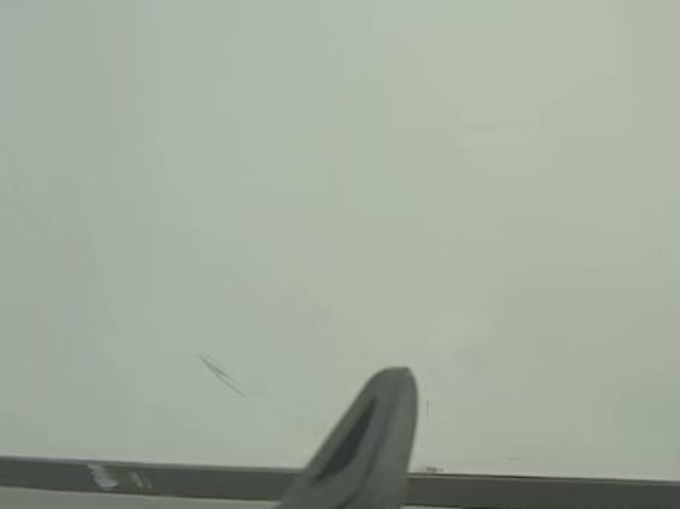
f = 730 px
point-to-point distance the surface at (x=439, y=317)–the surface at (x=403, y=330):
3.7 centimeters
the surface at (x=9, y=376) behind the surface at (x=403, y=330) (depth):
22.1 centimeters
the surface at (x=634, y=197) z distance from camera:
49.9 centimeters
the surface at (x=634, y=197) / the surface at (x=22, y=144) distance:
49.8 centimeters
